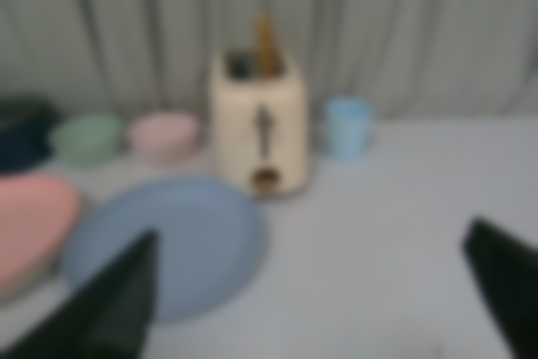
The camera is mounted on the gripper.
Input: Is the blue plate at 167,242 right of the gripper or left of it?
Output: Left
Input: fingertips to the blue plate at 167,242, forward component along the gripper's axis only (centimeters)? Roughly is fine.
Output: About 27 centimetres
